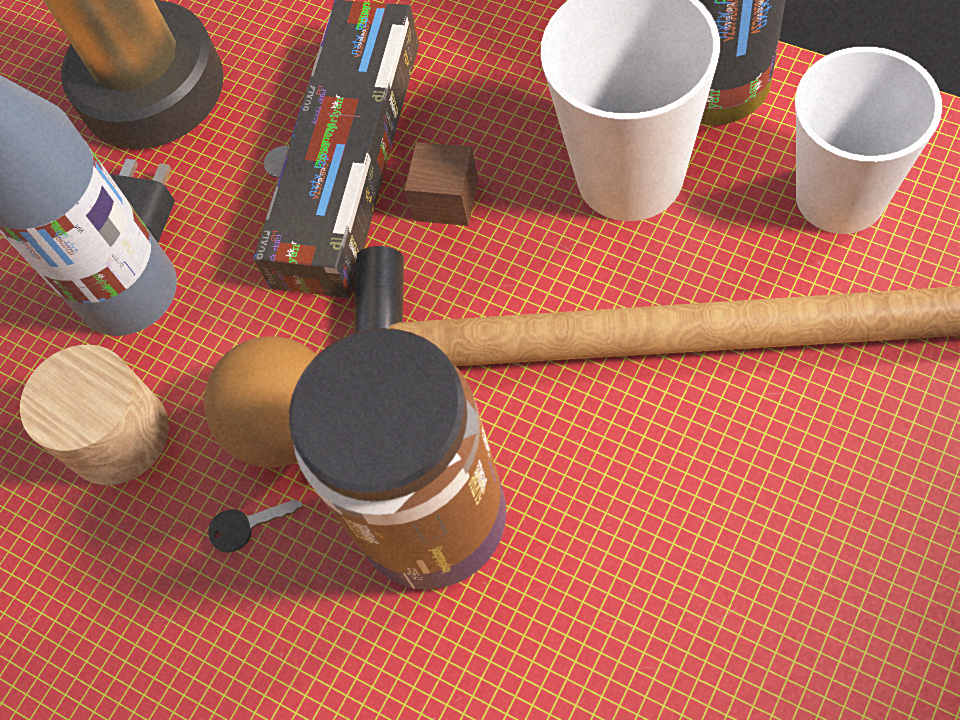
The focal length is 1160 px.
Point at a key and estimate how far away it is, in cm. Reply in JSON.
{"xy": [243, 525], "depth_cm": 59.6}
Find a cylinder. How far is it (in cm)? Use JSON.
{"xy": [94, 415], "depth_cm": 57.8}
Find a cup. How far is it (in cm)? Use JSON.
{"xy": [863, 122], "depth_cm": 61.8}
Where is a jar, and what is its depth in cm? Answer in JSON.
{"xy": [400, 456], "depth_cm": 44.7}
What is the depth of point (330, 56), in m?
0.680
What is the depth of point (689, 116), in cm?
56.2
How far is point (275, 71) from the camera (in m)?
0.726
